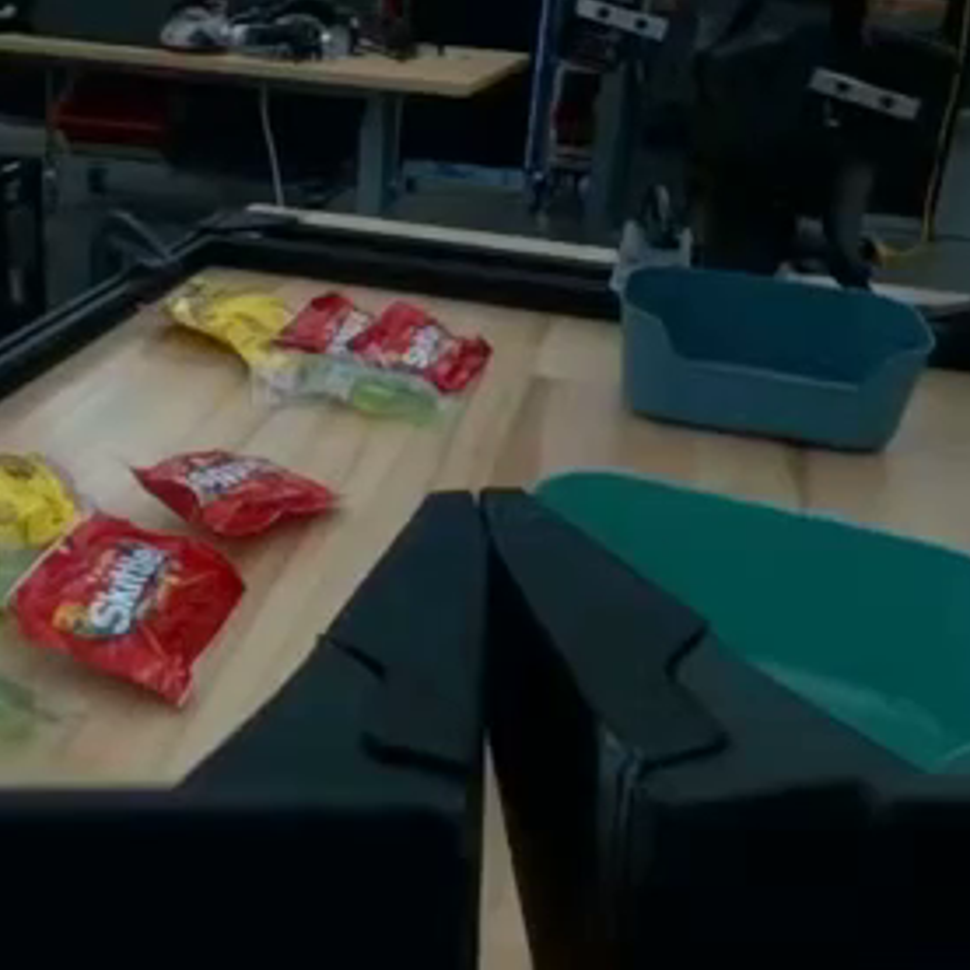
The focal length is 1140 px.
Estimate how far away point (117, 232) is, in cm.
75.5
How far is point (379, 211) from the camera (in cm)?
297.4
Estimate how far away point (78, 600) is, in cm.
37.8
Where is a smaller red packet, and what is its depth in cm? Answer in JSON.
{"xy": [232, 495], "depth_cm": 45.4}
